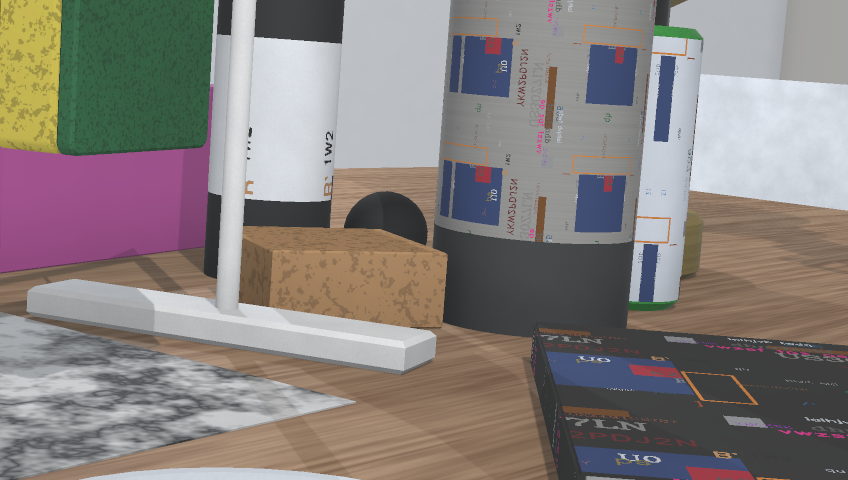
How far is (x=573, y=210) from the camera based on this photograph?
60.7 centimetres

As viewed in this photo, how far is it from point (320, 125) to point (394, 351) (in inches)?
8.02

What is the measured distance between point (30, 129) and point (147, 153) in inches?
13.21

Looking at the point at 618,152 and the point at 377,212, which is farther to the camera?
the point at 377,212

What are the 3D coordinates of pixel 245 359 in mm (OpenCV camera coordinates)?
(-64, 43, 529)

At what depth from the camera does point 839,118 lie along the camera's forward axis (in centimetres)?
168.5

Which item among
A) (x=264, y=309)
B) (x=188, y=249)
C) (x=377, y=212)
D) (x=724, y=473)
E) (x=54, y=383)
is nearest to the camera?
(x=724, y=473)

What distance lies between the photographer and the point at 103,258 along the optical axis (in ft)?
2.408

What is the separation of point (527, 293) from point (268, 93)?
0.163 m

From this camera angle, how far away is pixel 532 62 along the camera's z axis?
0.599 meters

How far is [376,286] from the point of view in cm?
60.2

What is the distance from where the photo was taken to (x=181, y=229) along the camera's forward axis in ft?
2.583

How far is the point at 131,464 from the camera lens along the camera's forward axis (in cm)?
38.9

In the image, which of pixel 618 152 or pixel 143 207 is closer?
pixel 618 152

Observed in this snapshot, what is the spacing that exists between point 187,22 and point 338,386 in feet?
0.427

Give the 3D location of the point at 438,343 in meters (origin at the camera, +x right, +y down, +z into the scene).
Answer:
(0.006, 0.041, 0.585)

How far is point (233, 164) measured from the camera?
0.551m
